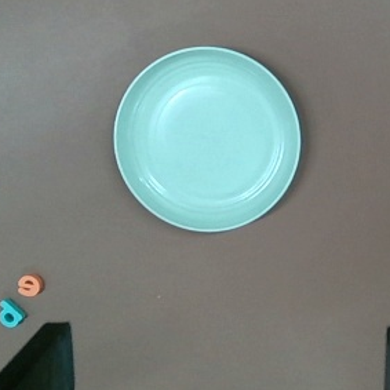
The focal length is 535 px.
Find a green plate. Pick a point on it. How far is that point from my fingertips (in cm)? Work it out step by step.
Where the fingertips would meet: at (234, 338), depth ≈ 16.4 cm
Green plate: at (207, 138), depth ≈ 58.8 cm
Forward = object depth − fingertip depth = 58.8 − 16.4 = 42.4 cm
Right of the fingertips ≈ -5.7 cm
Down from the fingertips ≈ -6.6 cm
Total distance = √(forward² + right² + down²) = √(42.4² + (-5.7)² + (-6.6)²) = 43.3 cm
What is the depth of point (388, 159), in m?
0.59
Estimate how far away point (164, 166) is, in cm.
59.3
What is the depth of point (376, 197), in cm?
59.7
